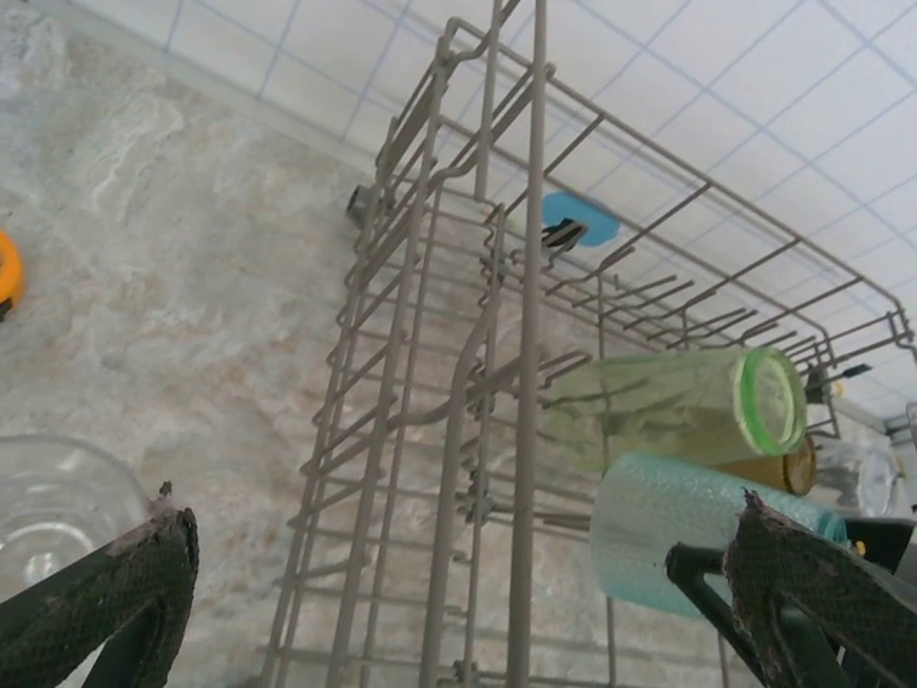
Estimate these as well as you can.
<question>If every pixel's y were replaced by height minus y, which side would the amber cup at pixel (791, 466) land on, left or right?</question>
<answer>right</answer>
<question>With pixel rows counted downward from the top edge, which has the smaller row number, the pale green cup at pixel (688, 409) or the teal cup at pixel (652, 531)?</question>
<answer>the pale green cup</answer>
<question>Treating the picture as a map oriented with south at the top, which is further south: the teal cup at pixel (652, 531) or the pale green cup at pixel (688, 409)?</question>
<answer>the pale green cup</answer>
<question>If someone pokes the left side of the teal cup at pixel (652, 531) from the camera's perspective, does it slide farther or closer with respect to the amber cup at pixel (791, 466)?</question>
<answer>closer</answer>
